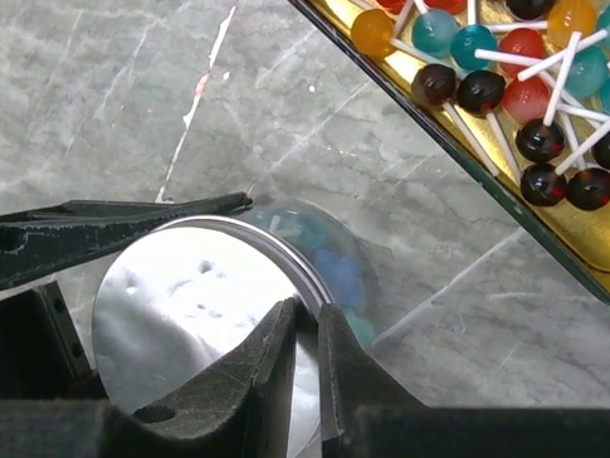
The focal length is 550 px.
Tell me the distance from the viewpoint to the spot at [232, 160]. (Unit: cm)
about 22.4 centimetres
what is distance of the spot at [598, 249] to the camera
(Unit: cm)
about 17.8 centimetres
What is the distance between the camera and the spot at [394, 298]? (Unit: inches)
about 8.2 inches
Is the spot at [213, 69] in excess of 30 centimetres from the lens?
no
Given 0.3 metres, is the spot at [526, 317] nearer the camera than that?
yes
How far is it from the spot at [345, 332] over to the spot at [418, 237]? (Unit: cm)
about 9.4 centimetres
